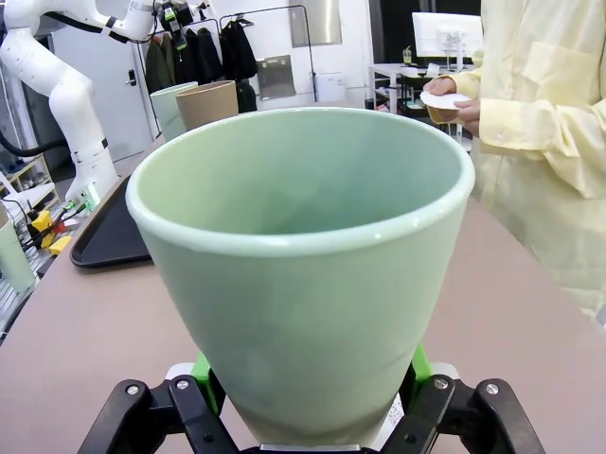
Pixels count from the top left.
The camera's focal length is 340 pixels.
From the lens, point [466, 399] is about 0.096 m away.
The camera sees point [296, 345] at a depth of 0.071 m.
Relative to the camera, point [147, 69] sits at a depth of 3.364 m.
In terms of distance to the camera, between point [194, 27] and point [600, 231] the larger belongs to point [194, 27].
